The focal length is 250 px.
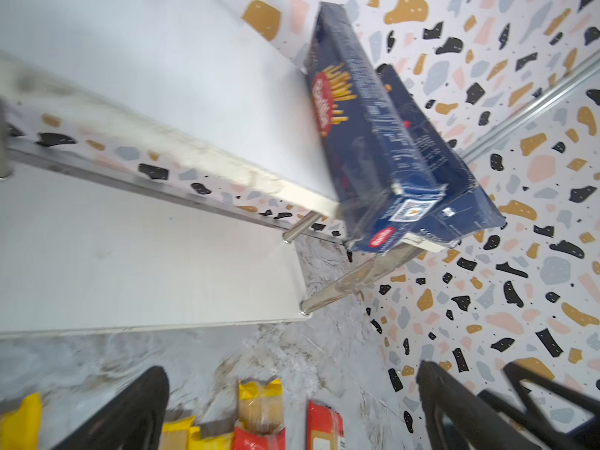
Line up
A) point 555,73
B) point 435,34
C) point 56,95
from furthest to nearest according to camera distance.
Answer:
point 555,73
point 435,34
point 56,95

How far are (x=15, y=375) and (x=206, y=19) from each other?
15.25 inches

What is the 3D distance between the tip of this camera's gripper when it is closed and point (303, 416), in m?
0.46

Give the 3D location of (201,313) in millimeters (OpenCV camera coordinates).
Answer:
(-146, 124, 367)

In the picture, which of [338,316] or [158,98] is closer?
[158,98]

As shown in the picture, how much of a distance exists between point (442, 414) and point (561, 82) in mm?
807

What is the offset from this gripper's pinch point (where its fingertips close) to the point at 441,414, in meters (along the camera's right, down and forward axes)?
(0.048, 0.001, -0.013)

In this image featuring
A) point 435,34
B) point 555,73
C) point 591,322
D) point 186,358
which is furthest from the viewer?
point 555,73

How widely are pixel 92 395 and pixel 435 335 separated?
760 mm

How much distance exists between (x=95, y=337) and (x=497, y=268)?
82.6cm

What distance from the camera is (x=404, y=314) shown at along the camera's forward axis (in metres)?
0.77

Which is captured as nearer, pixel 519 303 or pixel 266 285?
pixel 266 285

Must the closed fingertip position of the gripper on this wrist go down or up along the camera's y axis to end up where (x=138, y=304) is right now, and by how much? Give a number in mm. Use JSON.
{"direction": "down", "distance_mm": 41}

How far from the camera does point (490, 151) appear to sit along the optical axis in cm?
67.7

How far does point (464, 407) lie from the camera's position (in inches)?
2.77

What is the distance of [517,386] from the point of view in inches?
9.51

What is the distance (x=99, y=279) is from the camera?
30.2 cm

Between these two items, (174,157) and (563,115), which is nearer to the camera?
(174,157)

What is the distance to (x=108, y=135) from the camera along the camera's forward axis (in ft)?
0.35

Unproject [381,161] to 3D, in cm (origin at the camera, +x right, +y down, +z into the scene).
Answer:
(4.9, -3.6, 15.8)

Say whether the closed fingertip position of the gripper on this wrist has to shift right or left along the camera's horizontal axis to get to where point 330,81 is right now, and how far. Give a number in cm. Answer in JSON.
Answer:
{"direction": "right", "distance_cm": 3.0}

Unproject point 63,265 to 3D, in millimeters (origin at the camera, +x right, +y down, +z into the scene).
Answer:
(-277, 44, 287)

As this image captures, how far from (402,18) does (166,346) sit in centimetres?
59.9

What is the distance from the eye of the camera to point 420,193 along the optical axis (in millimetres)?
148

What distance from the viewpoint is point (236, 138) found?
144 mm

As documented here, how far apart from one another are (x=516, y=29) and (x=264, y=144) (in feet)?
1.92

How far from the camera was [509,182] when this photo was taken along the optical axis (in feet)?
2.12
